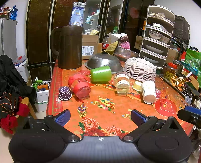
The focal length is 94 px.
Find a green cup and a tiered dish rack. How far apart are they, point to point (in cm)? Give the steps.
Green cup: pixel (101, 75), depth: about 39.9 cm
Tiered dish rack: pixel (157, 36), depth: about 49.5 cm
Gap across the image: about 50.9 cm
Depth gap = 49.5 - 39.9 = 9.6 cm
Total distance = sqrt(gap across the image^2 + depth gap^2) = sqrt(50.9^2 + 9.6^2) = 51.8 cm
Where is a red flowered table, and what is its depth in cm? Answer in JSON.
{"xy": [100, 113], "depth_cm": 28.7}
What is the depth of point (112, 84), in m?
0.43
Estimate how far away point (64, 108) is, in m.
0.28
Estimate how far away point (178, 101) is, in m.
0.39
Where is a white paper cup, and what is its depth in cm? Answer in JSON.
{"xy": [148, 91], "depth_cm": 32.6}
